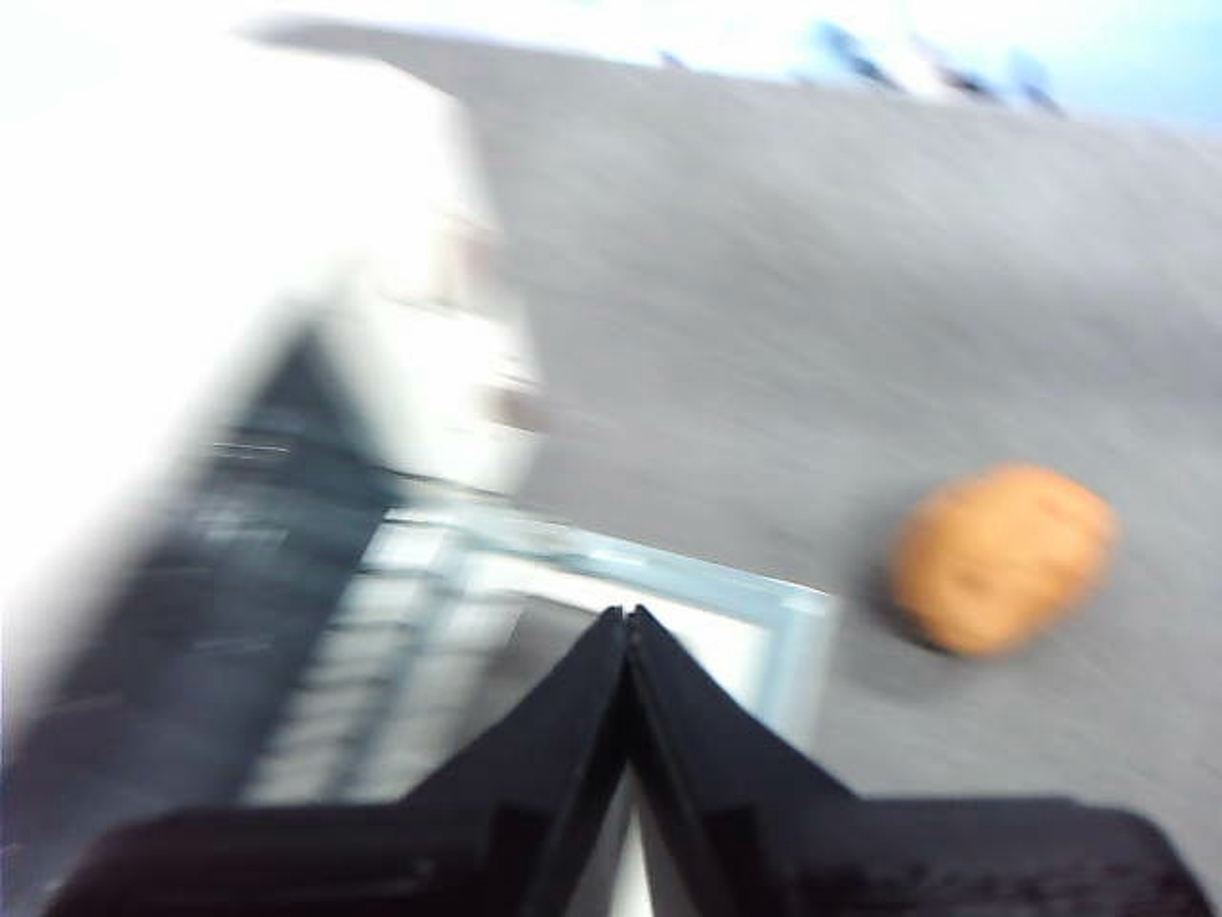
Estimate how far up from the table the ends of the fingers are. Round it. The tips are 26 centimetres up.
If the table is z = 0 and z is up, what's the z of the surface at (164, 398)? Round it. Its height is 21 centimetres.
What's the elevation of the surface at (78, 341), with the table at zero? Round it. It's 21 centimetres up.
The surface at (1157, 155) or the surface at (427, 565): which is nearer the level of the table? The surface at (1157, 155) is lower.
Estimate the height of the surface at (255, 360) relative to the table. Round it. It's 21 centimetres up.
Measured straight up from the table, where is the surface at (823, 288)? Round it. Its height is 0 centimetres.
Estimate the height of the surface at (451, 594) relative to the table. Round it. It's 4 centimetres up.
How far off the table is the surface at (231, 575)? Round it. Its height is 4 centimetres.
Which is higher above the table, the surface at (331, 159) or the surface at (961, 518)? The surface at (331, 159) is higher.
